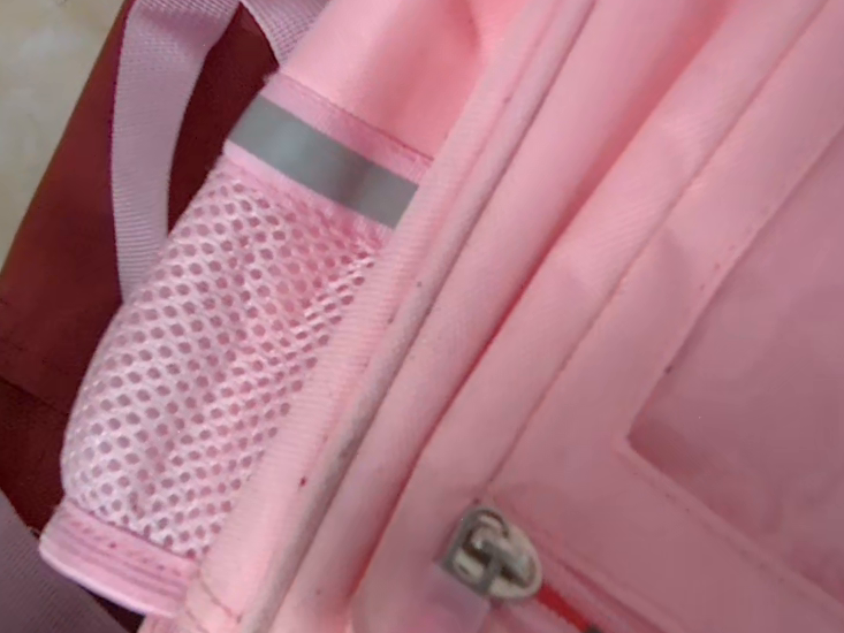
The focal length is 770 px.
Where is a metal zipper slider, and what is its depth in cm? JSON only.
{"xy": [491, 555], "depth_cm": 11.4}
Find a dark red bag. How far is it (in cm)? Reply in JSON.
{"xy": [59, 235], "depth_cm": 23.6}
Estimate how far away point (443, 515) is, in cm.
12.3
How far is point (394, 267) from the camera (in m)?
0.131
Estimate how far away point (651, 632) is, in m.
0.124
